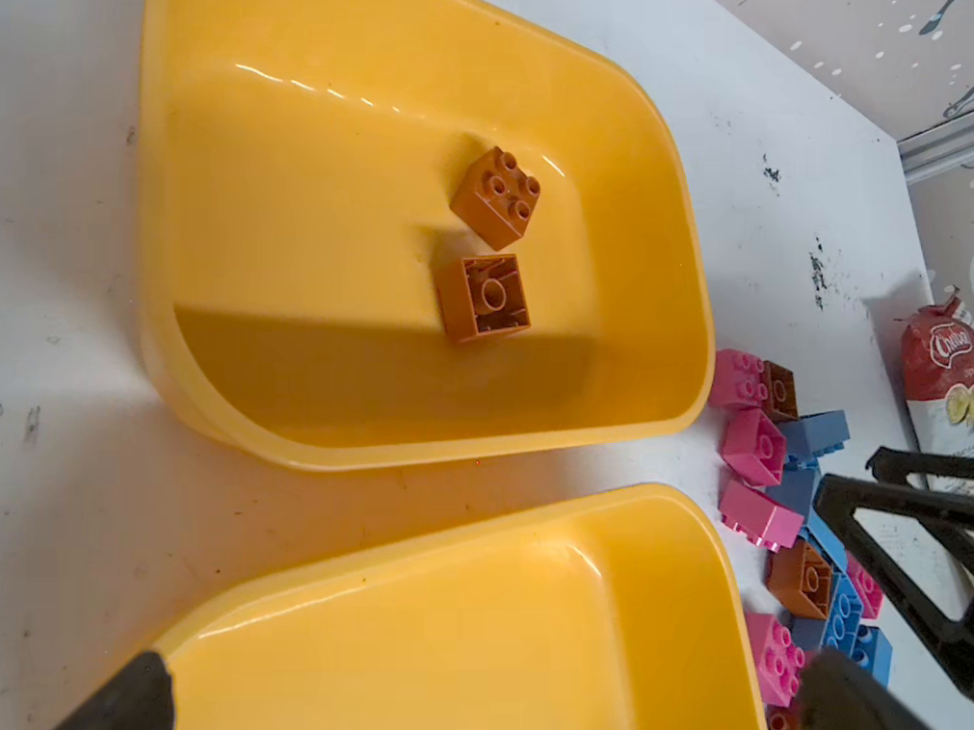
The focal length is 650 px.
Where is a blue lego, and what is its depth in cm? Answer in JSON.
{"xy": [819, 433], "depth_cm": 42.4}
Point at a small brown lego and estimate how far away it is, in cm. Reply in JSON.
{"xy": [498, 196], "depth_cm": 29.4}
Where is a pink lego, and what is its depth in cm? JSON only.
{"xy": [754, 446], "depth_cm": 38.9}
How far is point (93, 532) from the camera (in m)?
0.190
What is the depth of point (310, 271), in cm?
25.2
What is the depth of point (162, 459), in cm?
20.6
